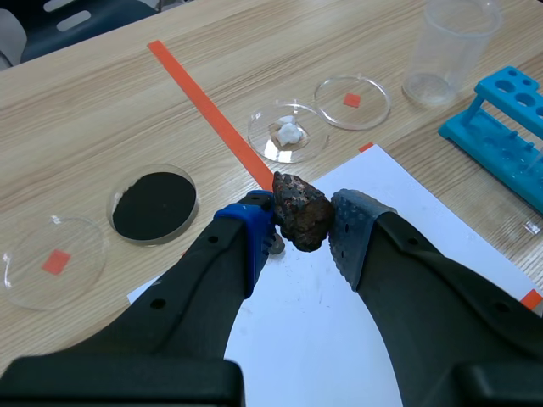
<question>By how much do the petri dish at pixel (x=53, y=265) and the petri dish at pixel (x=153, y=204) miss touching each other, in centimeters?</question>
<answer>1.0 cm</answer>
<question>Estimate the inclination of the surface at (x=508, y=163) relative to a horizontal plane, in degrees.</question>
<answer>1 degree</answer>
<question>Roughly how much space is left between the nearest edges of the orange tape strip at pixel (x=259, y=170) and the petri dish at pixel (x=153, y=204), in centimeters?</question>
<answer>5.5 cm</answer>
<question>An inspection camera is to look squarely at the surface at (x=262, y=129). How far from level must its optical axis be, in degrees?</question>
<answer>89 degrees</answer>
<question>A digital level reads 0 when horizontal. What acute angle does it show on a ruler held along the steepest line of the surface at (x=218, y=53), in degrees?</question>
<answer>0 degrees</answer>
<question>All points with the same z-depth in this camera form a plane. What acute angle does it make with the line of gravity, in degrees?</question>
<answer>59 degrees</answer>
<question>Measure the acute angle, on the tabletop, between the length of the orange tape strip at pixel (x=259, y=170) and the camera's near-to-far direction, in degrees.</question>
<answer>33 degrees</answer>
